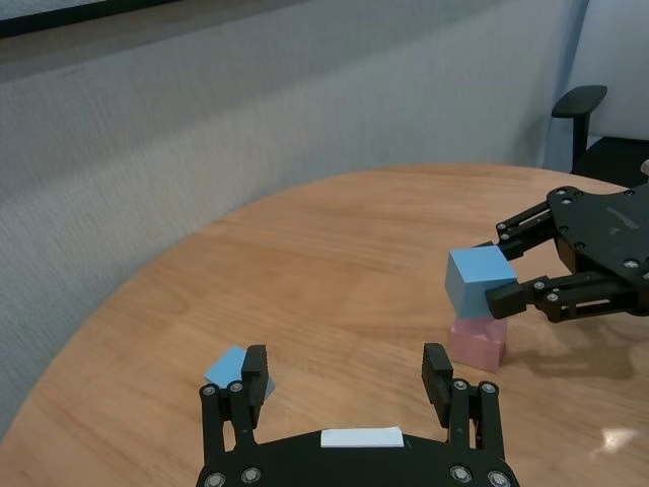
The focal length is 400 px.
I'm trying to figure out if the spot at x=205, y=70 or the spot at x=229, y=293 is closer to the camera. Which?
The spot at x=229, y=293, it seems.
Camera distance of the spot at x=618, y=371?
Estimated at 243 millimetres.
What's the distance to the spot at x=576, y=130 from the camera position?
1069 millimetres or so.
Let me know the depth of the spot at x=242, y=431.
Approximately 128 millimetres.
